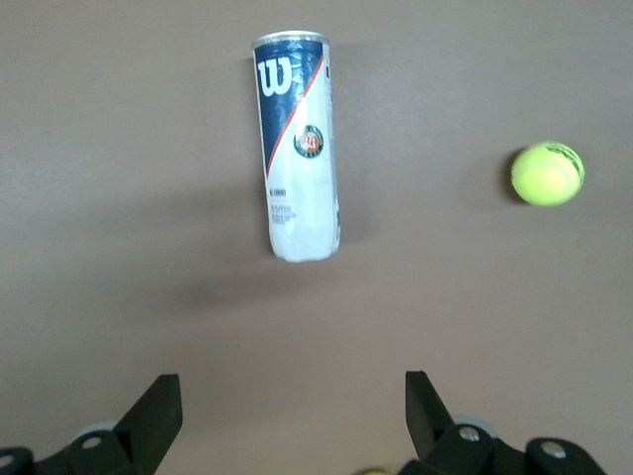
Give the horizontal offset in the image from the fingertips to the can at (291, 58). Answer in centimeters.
1.2 centimeters to the left.
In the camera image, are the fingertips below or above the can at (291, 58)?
Below.
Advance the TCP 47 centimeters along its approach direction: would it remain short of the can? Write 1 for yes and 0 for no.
0
